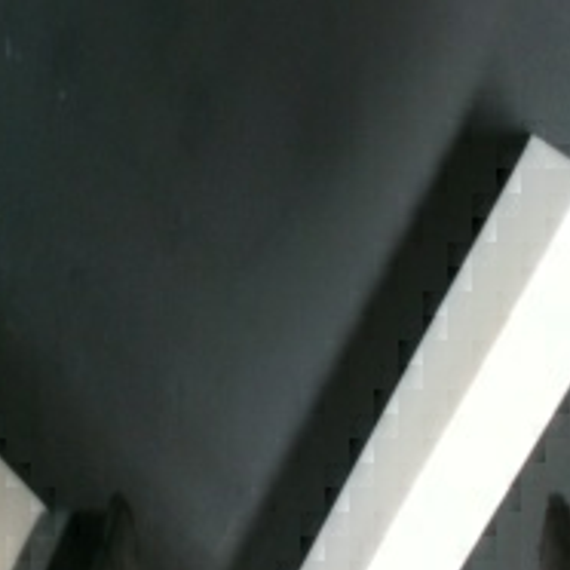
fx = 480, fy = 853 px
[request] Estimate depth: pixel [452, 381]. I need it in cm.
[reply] 13.3 centimetres
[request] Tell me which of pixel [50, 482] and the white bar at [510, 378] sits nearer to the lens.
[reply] the white bar at [510, 378]
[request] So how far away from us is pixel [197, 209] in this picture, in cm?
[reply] 14.6 centimetres
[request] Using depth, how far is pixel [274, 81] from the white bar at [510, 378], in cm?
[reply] 7.9 centimetres
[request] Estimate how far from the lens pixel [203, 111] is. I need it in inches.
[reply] 5.5 inches
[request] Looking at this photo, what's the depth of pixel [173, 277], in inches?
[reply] 5.9 inches
